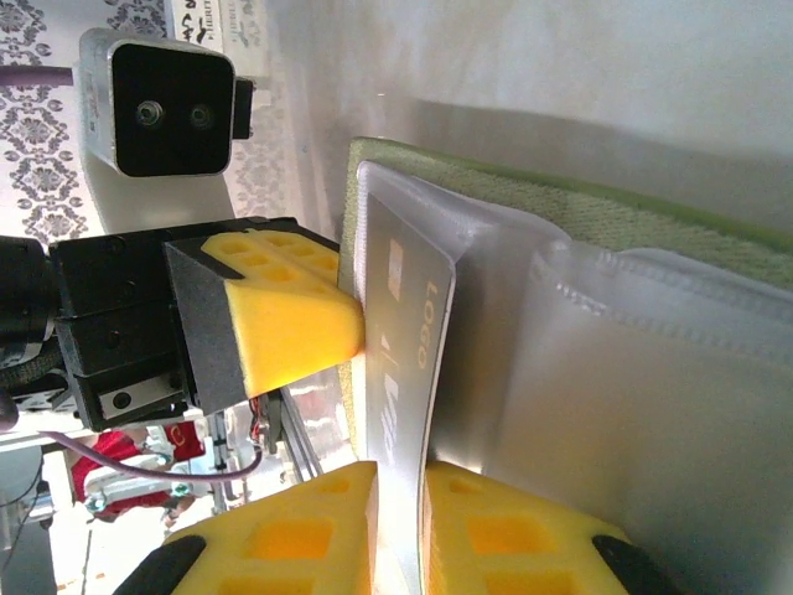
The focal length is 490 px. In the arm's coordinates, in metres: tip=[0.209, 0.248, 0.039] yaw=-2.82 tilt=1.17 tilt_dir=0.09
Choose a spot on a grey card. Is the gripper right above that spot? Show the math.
Grey card: at (409, 335)
Going straight down, the gripper lands at: (486, 463)
Gap right in the image ≈ -0.016 m
Gap up in the image ≈ 0.024 m
Image right, in the arm's axes = (cos(yaw), sin(yaw)) = (cos(-2.82), sin(-2.82)) = (-0.949, -0.316)
Image up, in the arm's axes = (-sin(yaw), cos(yaw)) = (0.316, -0.949)
Move = gap right × image right + gap up × image up = -0.016 × (-0.949, -0.316) + 0.024 × (0.316, -0.949) = (0.023, -0.018) m
Goal = tip + move = (0.209, 0.248) + (0.023, -0.018) = (0.232, 0.230) m
Distance to move = √(0.023² + (-0.018)²) = 0.029 m
Lined up (within 0.02 m)? 0.029 ≥ 0.02, so no
